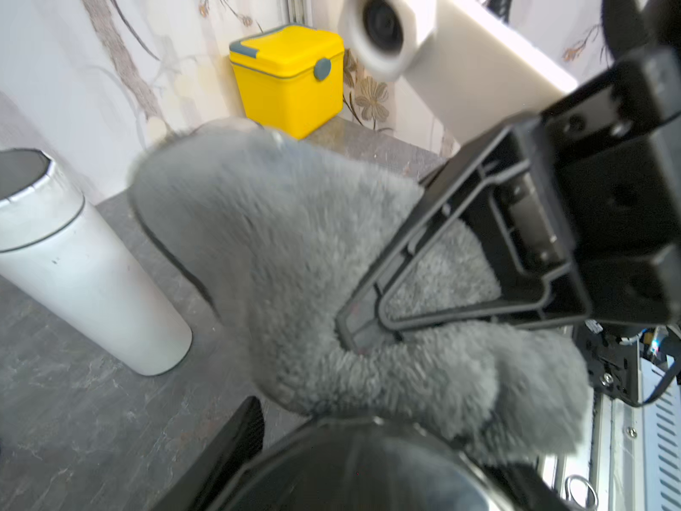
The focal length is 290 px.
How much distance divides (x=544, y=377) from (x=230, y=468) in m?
0.08

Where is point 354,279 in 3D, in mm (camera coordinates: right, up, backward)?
(4, -6, -74)

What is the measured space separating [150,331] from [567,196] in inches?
13.28

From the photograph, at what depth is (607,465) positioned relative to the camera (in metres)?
0.27

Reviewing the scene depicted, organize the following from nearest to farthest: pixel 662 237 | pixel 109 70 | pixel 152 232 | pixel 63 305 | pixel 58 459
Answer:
pixel 662 237
pixel 152 232
pixel 63 305
pixel 58 459
pixel 109 70

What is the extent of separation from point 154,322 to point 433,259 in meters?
0.30

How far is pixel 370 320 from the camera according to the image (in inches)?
2.88

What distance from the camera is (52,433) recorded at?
303mm

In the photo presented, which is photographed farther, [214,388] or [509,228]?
[214,388]

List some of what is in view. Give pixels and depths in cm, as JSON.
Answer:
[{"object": "grey cloth", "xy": [281, 266], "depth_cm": 7.5}]

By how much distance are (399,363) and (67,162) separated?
636mm

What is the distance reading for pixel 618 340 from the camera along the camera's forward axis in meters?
0.34

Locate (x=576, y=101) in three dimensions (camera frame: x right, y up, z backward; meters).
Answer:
(0.075, 0.045, -0.083)

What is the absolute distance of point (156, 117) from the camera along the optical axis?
0.57m

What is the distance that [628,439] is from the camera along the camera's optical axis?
28.2cm

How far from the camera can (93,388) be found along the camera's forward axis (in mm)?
328

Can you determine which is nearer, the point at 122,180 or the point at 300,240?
the point at 300,240

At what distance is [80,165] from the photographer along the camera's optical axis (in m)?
0.51
